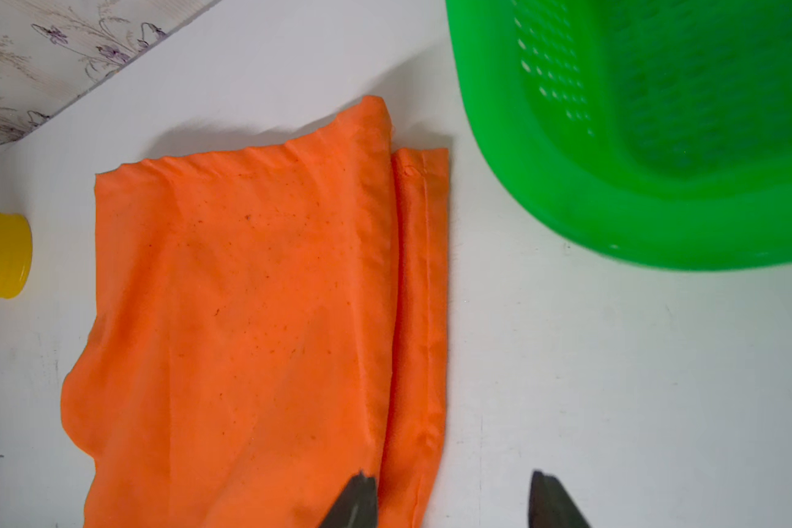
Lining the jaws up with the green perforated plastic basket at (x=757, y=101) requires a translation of 5.1 inches to the right and 2.7 inches up.
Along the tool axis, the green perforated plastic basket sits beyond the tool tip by 4.7 inches.
